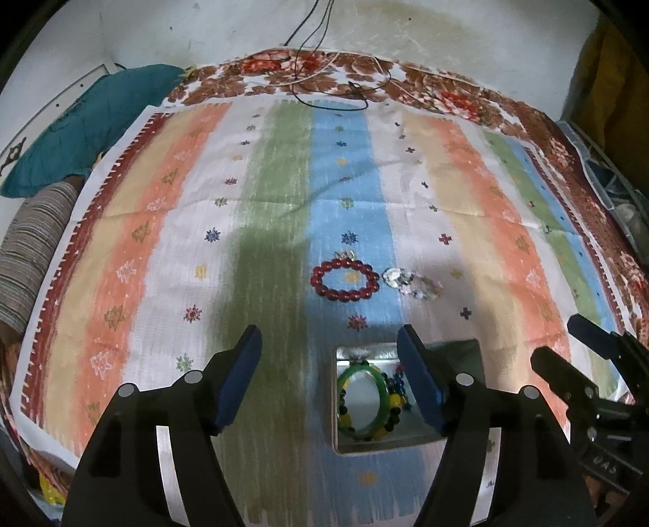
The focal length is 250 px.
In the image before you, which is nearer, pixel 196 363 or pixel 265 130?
pixel 196 363

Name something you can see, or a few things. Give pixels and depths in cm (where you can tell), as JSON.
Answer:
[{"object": "green jade-like bangle", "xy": [362, 401]}, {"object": "striped woven cloth", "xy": [467, 195], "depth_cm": 39.6}, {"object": "dark red round-bead bracelet", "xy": [345, 281]}, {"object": "pale shell-and-stone bracelet", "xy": [413, 283]}]

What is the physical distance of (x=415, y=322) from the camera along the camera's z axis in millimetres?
271

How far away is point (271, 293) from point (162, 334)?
0.140 metres

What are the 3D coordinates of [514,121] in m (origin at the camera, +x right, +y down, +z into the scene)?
(0.701, -0.556, 0.624)

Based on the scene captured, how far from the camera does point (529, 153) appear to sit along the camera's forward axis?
1.901 feet

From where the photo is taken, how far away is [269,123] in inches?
18.25

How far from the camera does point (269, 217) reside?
1.088 ft

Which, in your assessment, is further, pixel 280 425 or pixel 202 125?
pixel 202 125

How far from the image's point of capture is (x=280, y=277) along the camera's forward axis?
0.286 meters

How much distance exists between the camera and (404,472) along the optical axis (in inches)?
6.91

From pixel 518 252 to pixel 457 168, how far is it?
0.216 metres

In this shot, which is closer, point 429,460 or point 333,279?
point 429,460

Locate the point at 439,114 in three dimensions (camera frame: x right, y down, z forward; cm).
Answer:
(32.7, -45.3, 58.5)

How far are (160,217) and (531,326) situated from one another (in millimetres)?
584

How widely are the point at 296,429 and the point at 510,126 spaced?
1.046 metres

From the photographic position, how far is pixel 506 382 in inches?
8.96

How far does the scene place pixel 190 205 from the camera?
33.1 centimetres
